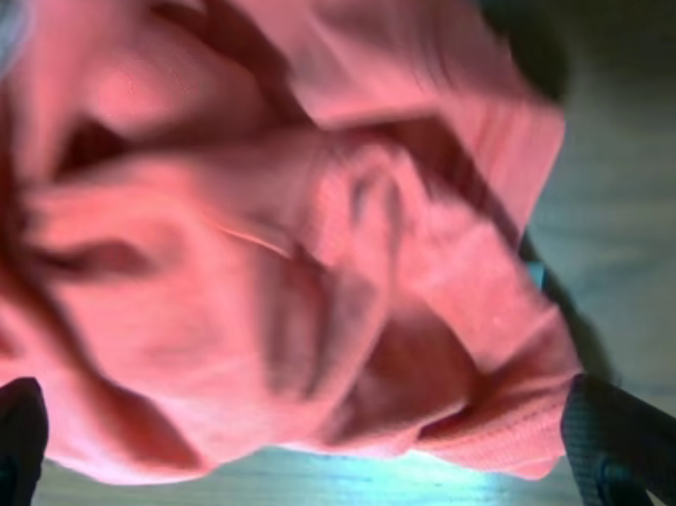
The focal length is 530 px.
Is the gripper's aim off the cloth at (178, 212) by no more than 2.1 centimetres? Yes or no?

no

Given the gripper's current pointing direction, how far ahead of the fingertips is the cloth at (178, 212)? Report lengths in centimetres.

5.1 centimetres

